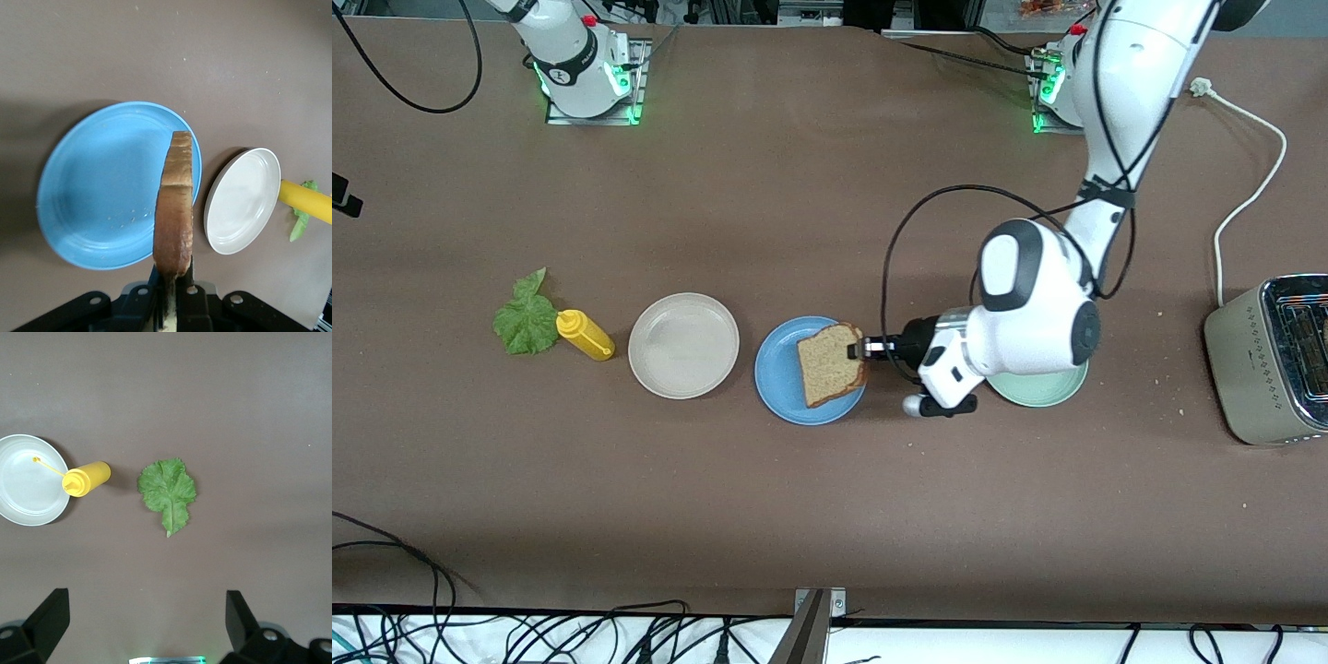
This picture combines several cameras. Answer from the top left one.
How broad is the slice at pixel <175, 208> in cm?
1.8
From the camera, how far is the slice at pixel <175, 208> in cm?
13.1
